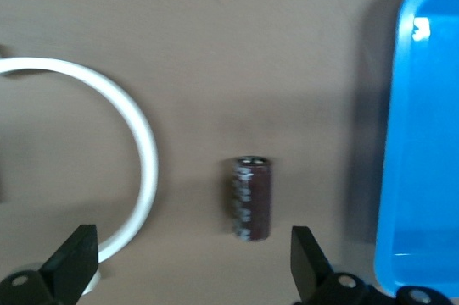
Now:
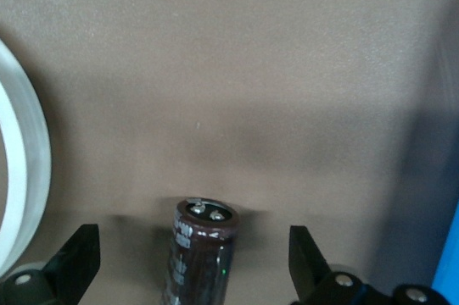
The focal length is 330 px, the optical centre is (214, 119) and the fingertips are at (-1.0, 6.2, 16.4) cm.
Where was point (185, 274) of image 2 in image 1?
[251, 194]
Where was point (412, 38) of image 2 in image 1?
[347, 42]
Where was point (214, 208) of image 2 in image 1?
[255, 159]
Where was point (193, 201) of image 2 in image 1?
[242, 157]
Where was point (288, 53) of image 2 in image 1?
[279, 63]
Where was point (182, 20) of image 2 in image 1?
[217, 55]
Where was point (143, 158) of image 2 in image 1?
[209, 139]
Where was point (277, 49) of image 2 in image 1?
[272, 61]
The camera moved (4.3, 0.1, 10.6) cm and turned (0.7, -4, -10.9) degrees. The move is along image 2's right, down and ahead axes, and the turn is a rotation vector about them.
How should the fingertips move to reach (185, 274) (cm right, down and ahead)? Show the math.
Match in image 1: (251, 194)
Lens distortion: small
Corrected for the turn = (251, 194) rotated by (-0.7, 4, 10.9) degrees = (259, 207)
Parallax in x = 259 - 185 = 74 px
Pixels from centre = 259 - 214 = 45 px
Depth = (focal length * move right - pixels from centre * move ahead) / parallax = (330 * 4.3 - 45 * 10.6) / 74 = (1419 - 477) / 74 = 942 / 74 = 12.7 cm
Right of the camera = (x - centre x) * depth / focal length = (185 - 214) * 12.7 / 330 = -1.1 cm
Down from the camera = (y - centre y) * depth / focal length = (274 - 119) * 12.7 / 330 = 6.0 cm
From the fingertips = (right, down, depth) - fingertips = (-1.1, 6.0, 12.7) - (-1.0, 6.2, 16.4) = (-0.1, -0.2, -3.7) cm
Is that point where the fingertips would close? maybe
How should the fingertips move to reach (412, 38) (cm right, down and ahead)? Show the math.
Match in image 1: (347, 42)
Lens distortion: small
Corrected for the turn = (347, 42) rotated by (-0.7, 4, 10.9) degrees = (386, 73)
Parallax in y = 73 - 38 = 35 px
Pixels from centre = 73 - 119 = -46 px
Depth = (focal length * move down - pixels from centre * move ahead) / parallax = (330 * 0.1 - (-46) * 10.6) / 35 = (33 - (-487.6)) / 35 = 520.6 / 35 = 14.9 cm
Right of the camera = (x - centre x) * depth / focal length = (412 - 214) * 14.9 / 330 = 8.9 cm
Down from the camera = (y - centre y) * depth / focal length = (38 - 119) * 14.9 / 330 = -3.7 cm
From the fingertips = (right, down, depth) - fingertips = (8.9, -3.7, 14.9) - (-1.0, 6.2, 16.4) = (9.9, -9.9, -1.5) cm
Is that point where the fingertips would close? no
